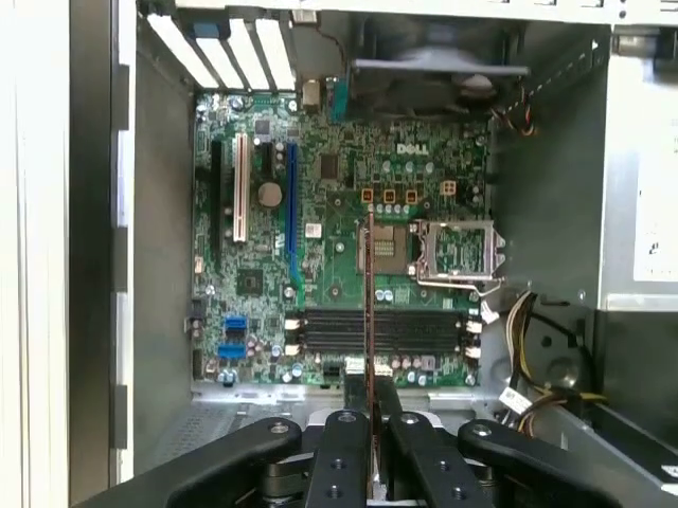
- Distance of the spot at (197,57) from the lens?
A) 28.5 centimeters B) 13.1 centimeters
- A
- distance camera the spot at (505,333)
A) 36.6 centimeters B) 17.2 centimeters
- A
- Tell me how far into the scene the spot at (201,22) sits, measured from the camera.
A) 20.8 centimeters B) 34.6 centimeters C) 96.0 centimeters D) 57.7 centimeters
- A
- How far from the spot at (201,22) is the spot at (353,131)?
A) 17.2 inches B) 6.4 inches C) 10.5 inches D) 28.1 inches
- B
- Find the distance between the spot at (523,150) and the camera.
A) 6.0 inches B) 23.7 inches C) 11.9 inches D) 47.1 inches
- C
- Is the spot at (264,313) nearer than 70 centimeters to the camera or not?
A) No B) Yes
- B
